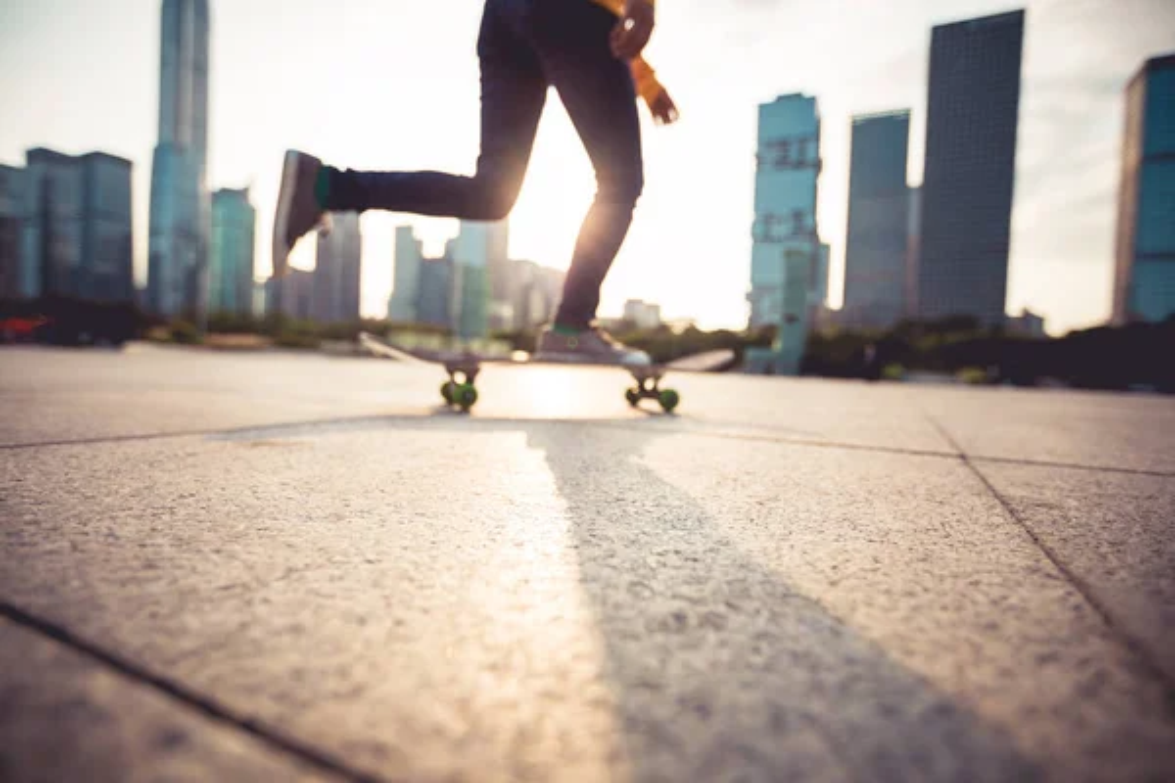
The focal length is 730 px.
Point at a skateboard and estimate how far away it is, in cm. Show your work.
Position in the image: (472, 365)
Edges: (359, 341), (680, 396)
Apparent size = √((680 − 359)² + (396 − 341)²) = 326 px
Real size ≈ 70.0 cm
Distance from the camera = focal length × real size ÷ apparent size = 730 × 70.0 ÷ 326 = 156.7 cm
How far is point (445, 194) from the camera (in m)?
1.497
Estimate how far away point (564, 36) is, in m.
1.491
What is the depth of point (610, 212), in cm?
152.3
